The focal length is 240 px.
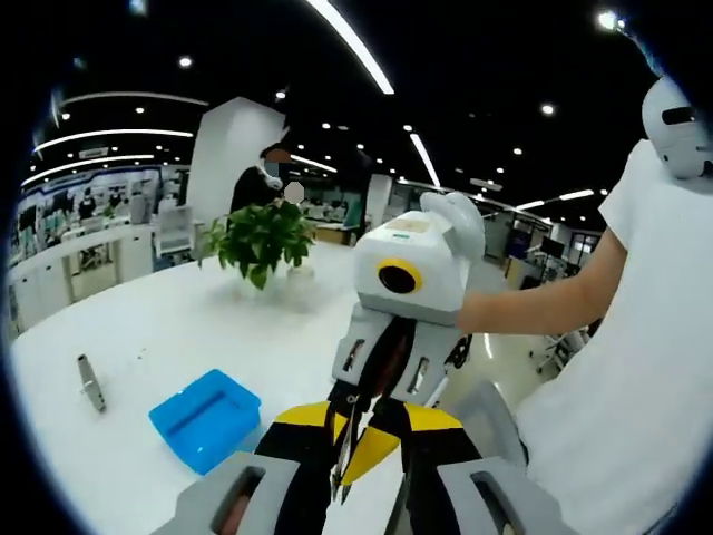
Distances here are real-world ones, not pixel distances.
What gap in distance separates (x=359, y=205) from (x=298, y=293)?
1.43m

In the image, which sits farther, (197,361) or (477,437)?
(197,361)

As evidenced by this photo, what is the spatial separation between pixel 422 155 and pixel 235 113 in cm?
356.2

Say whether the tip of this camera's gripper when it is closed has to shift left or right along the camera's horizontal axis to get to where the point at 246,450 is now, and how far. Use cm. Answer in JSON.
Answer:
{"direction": "left", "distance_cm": 18.9}

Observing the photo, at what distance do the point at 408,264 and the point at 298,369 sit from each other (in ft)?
1.40

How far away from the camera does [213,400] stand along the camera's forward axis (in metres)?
0.32

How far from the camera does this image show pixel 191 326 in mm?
499

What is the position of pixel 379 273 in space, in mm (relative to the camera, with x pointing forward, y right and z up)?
(136, 5, 9)

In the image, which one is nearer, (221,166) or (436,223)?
(436,223)

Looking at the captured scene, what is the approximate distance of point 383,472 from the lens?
27.8cm

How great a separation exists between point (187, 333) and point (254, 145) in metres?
3.55

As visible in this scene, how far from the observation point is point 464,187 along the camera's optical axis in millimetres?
5021

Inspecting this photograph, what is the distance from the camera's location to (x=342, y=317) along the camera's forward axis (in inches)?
28.55

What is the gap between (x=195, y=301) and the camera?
2.012 feet

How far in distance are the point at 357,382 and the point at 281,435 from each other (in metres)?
0.08

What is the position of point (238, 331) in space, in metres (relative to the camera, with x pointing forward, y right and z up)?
(0.538, -0.340, -0.108)

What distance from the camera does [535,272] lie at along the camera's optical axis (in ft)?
13.28

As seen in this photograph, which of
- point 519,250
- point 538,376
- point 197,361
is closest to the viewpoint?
point 197,361

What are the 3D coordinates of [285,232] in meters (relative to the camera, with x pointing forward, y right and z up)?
(0.645, -0.247, 0.169)

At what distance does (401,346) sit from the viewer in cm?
18.1

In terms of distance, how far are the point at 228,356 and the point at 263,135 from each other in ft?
12.40

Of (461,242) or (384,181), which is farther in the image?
(384,181)

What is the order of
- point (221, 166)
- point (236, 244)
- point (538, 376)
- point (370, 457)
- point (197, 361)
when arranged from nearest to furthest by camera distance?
point (370, 457) → point (197, 361) → point (236, 244) → point (538, 376) → point (221, 166)

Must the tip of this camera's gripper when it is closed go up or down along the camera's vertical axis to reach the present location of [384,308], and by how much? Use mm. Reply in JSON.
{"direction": "up", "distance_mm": 46}

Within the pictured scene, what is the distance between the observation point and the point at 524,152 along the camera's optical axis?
9.229 ft

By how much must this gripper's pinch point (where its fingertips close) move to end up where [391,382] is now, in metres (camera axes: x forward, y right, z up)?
(0.030, 0.011, -0.002)

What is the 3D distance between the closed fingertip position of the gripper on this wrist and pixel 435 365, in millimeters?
47
